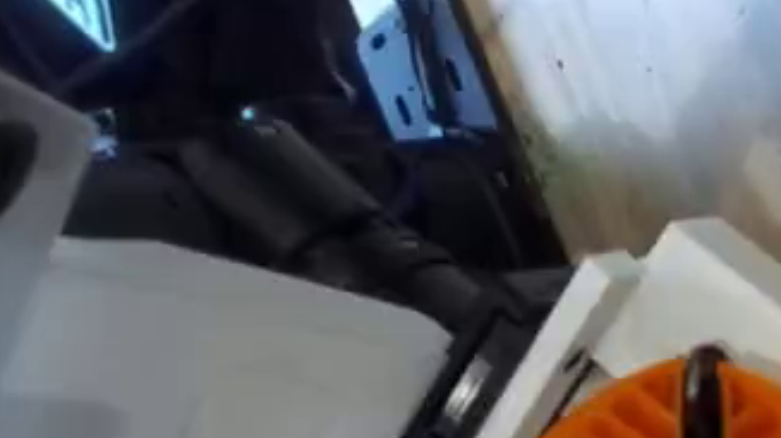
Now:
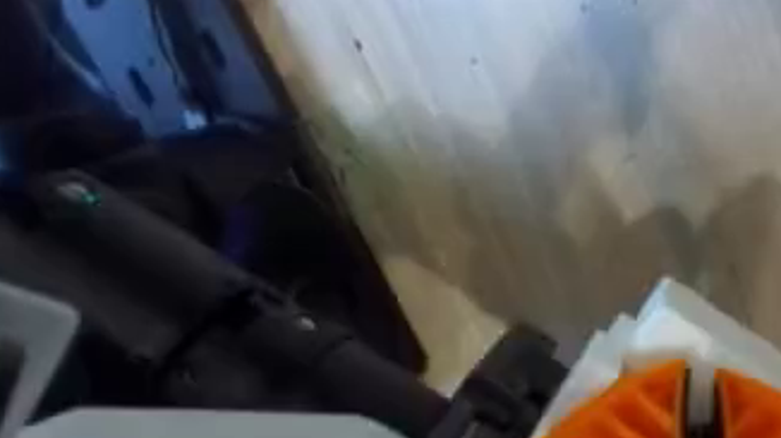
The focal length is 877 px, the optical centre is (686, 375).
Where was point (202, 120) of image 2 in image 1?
[439, 131]
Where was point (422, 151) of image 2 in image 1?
[607, 157]
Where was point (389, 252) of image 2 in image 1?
[579, 249]
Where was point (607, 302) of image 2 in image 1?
hidden
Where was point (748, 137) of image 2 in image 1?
out of view
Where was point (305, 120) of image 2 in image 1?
[518, 132]
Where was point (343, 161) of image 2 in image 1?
[545, 167]
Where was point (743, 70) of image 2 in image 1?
out of view
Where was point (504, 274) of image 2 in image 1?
hidden
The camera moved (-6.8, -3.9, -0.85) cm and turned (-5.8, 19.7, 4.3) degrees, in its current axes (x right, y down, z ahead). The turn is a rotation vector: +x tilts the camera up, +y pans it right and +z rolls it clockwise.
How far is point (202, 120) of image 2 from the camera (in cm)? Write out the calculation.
Same point in image 1: (439, 131)
Lens distortion: small
Corrected for the turn = (439, 131) rotated by (5.8, -19.7, -4.3) degrees = (16, 11)
Disparity in x = 16 - 202 = -186 px
Pixels from centre = 16 - 686 = -670 px
Depth = (focal length * move right - pixels from centre * move ahead) / disparity = (877 * (-6.8) - (-670) * (-0.85)) / (-186) = (-5963.6 - 569.5) / (-186) = -6533.1 / (-186) = 35.1 cm
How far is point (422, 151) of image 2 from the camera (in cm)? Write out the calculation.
Same point in image 1: (607, 157)
Lens distortion: small
Corrected for the turn = (607, 157) rotated by (5.8, -19.7, -4.3) degrees = (248, 51)
Disparity in x = 248 - 422 = -174 px
Pixels from centre = 248 - 686 = -438 px
Depth = (focal length * move right - pixels from centre * move ahead) / disparity = (877 * (-6.8) - (-438) * (-0.85)) / (-174) = (-5963.6 - 372.3) / (-174) = -6335.9 / (-174) = 36.4 cm
